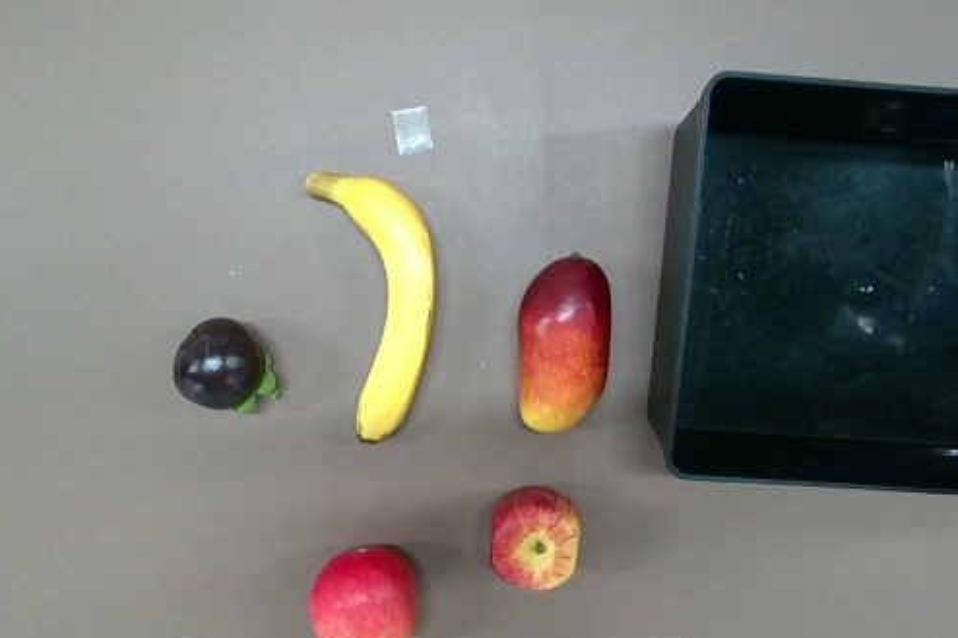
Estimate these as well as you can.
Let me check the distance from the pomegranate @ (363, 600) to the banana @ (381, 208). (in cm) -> 26.5 cm
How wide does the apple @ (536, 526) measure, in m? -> I'd say 0.059 m.
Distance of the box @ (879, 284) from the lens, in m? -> Around 0.541 m.
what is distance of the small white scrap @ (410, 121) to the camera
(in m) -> Close to 0.519 m.
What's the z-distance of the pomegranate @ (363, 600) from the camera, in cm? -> It's about 51.2 cm away.
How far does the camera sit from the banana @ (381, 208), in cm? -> I'd say 49.8 cm.
